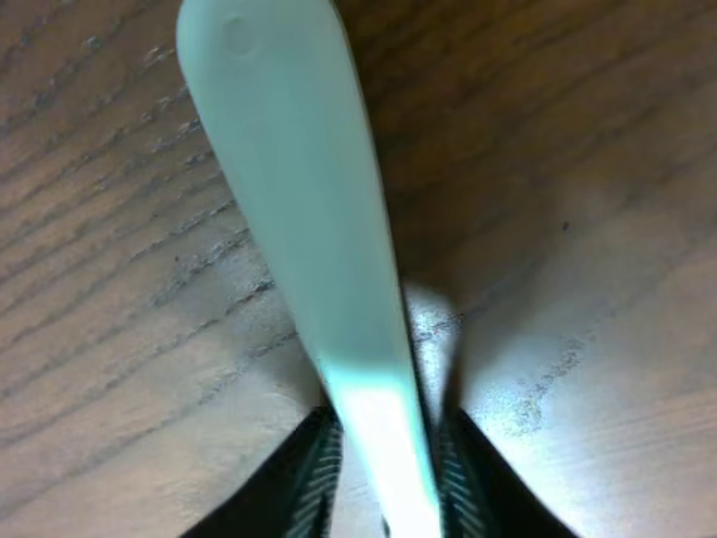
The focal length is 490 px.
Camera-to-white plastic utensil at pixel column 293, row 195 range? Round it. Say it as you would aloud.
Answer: seven centimetres
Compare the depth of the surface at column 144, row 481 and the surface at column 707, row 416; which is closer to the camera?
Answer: the surface at column 707, row 416
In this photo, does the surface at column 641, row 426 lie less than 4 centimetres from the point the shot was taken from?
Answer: no
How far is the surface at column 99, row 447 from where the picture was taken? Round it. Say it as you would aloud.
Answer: eleven centimetres
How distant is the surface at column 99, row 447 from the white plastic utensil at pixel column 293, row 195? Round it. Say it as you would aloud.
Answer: eight centimetres
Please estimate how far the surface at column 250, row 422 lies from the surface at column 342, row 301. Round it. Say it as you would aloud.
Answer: four centimetres
